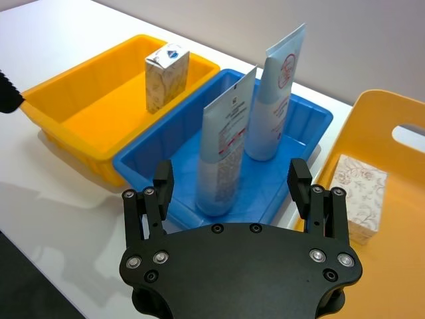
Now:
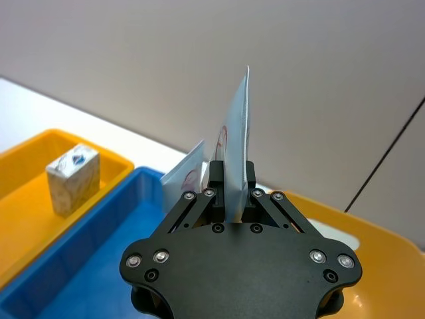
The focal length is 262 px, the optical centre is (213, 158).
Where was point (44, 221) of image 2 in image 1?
[139, 116]
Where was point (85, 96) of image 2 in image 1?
[164, 8]
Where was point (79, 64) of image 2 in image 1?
out of view
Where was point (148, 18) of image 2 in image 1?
out of view
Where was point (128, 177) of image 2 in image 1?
[214, 77]
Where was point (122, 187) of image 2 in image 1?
[210, 85]
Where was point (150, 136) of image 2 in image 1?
[228, 48]
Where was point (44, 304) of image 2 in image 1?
[150, 176]
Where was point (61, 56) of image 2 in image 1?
out of view
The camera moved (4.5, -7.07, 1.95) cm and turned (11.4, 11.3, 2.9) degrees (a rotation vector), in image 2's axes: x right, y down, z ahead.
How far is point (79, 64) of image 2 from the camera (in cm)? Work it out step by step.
In image 1: out of view, so can't triangulate
Depth by eye: about 53.9 cm
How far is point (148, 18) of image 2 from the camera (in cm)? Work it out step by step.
In image 1: out of view, so can't triangulate
Depth by eye: about 41.9 cm
